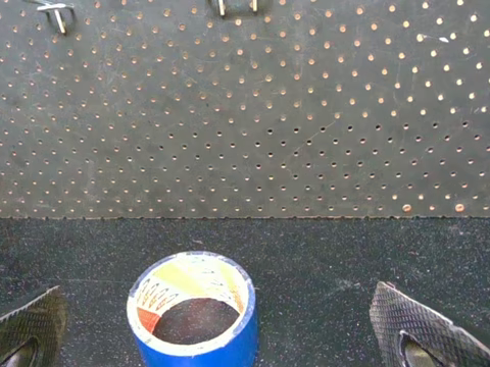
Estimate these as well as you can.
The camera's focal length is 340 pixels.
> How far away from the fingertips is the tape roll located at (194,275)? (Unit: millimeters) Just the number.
182
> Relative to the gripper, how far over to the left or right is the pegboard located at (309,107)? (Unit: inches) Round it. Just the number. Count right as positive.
3
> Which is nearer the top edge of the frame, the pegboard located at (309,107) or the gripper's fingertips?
the pegboard located at (309,107)
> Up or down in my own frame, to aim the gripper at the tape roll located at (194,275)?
down
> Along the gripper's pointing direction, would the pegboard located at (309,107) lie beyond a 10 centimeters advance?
yep
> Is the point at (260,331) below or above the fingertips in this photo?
below
